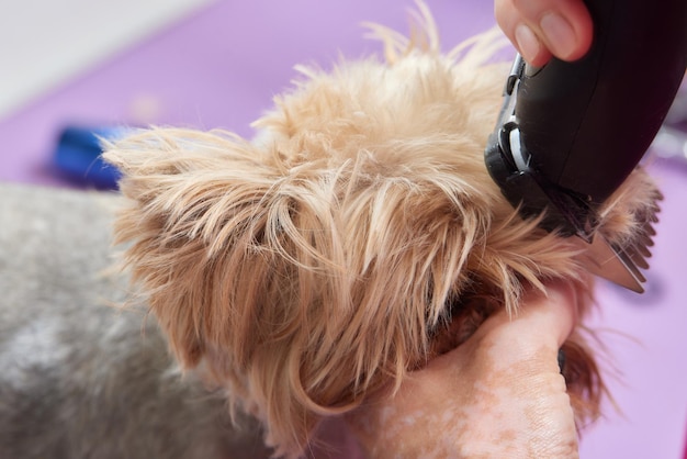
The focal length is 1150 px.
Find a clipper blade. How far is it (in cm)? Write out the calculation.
Pixel: (622, 255)
Opposite edges: (596, 275), (662, 199)
Span in pixels = √((662 − 596)² + (275 − 199)²) = 101 px
Actual span ≈ 3.3 cm
Distance = focal length × actual span / span in pixels = 1150 × 3.3 / 101 = 37.6 cm
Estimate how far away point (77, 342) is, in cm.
49.8
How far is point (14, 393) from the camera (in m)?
0.50
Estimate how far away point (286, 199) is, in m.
0.37
